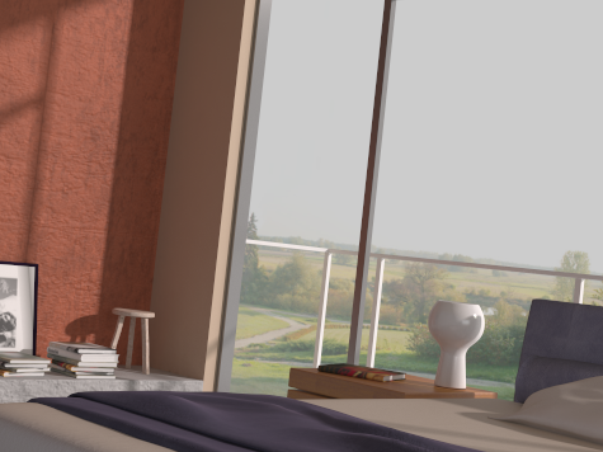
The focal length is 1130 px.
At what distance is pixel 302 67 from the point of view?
76.8 feet

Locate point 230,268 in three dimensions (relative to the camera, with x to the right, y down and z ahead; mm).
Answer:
(-403, 240, 6362)

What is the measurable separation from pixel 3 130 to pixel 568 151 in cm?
1917

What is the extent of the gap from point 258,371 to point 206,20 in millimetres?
17138

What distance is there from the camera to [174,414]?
2.80m

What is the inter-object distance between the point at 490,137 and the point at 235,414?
21.2 metres

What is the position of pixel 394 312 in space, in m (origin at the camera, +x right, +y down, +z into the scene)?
(1.91, 1.80, 23.43)

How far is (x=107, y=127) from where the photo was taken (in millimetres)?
6449

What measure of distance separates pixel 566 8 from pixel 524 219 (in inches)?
178

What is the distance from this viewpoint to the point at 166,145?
675cm

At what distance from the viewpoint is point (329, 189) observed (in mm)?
23387

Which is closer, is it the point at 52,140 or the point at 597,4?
the point at 52,140

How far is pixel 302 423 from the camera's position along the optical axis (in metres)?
2.86

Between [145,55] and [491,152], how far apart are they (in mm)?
17731

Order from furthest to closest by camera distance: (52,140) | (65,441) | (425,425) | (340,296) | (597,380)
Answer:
(340,296)
(52,140)
(597,380)
(425,425)
(65,441)

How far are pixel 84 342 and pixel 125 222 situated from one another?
0.73 metres

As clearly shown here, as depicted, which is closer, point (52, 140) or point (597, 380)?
point (597, 380)

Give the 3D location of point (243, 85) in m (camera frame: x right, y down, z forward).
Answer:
(-0.33, -0.80, 6.38)

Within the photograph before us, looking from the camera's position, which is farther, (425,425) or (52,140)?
(52,140)

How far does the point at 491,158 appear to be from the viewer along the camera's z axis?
23.6 metres

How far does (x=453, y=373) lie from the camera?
450cm

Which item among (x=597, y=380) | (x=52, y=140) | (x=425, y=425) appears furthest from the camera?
(x=52, y=140)

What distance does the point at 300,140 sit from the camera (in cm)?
2337
